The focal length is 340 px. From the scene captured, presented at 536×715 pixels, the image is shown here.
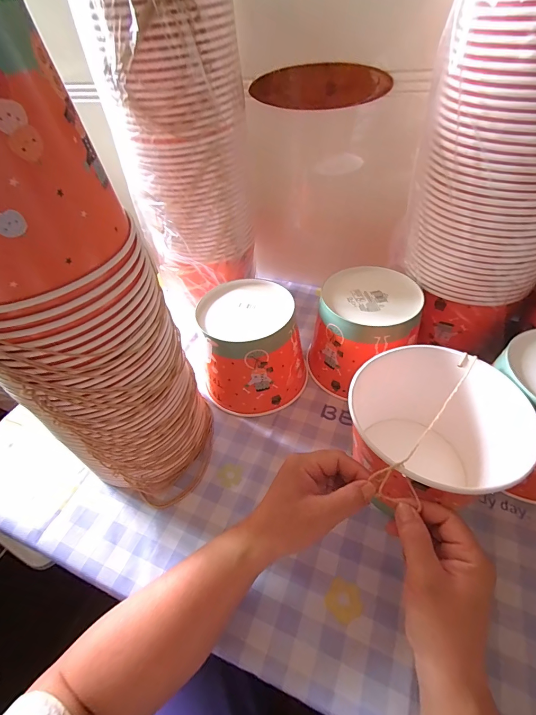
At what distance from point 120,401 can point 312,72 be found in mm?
487

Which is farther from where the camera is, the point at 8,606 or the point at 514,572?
the point at 8,606

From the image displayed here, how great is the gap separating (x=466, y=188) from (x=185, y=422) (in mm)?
396

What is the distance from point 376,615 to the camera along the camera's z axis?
1.054 ft

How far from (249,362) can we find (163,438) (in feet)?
0.441

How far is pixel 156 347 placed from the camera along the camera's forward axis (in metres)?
0.321

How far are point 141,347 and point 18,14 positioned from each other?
0.217m

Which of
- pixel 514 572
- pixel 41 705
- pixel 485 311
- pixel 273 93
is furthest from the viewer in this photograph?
pixel 273 93

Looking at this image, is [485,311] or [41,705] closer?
[41,705]

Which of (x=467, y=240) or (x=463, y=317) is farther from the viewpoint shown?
(x=463, y=317)

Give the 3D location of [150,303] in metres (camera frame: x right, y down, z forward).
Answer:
(-0.106, -0.049, 0.303)

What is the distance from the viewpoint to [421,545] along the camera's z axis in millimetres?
256

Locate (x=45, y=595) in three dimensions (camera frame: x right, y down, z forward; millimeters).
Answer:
(-721, 771, 1087)

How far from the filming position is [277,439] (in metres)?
0.457

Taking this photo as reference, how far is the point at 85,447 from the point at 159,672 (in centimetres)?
20.4

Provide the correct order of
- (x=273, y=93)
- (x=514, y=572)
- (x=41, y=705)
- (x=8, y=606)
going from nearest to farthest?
(x=41, y=705)
(x=514, y=572)
(x=273, y=93)
(x=8, y=606)

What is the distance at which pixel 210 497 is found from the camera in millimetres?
409

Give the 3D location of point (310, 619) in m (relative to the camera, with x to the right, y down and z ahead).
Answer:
(0.041, 0.253, 0.324)

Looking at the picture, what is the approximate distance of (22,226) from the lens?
200mm

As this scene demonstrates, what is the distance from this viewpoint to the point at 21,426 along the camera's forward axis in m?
0.493

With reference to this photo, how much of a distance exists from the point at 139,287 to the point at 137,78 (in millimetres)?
243

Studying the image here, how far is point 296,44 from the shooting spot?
0.671 metres

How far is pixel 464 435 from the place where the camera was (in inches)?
15.24
